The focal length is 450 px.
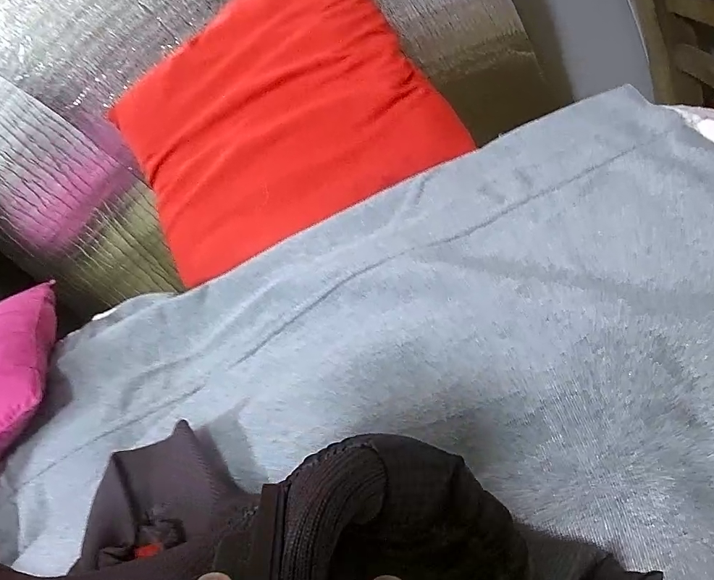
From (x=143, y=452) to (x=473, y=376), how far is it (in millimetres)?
268

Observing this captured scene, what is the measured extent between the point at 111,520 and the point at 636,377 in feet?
1.23

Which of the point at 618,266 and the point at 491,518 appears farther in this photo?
the point at 618,266

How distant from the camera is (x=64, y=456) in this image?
37.1cm

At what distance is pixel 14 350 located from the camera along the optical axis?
0.40 meters

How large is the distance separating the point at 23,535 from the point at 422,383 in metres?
0.52

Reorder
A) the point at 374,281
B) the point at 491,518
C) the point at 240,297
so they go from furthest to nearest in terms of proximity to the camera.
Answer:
the point at 240,297, the point at 374,281, the point at 491,518

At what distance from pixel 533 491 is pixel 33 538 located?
1.746 feet

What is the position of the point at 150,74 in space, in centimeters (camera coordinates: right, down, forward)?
(-28.0, -33.1, 54.8)

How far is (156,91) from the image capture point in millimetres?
545

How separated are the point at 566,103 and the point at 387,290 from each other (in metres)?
0.58

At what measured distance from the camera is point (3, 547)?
1.286 ft

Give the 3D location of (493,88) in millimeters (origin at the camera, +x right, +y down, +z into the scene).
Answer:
(216, -318, 622)

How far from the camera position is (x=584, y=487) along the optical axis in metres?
0.16

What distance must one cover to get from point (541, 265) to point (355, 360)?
138 mm

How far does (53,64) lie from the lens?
20.23 inches

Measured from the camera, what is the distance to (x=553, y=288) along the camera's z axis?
0.25 m

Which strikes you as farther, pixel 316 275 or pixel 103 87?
pixel 103 87

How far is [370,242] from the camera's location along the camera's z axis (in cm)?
38.0

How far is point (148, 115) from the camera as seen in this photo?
1.825 feet

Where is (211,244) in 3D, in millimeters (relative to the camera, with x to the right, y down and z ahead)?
(-171, -58, 514)

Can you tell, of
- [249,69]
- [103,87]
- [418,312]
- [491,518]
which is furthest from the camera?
[103,87]

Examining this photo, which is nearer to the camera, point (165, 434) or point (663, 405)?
point (663, 405)
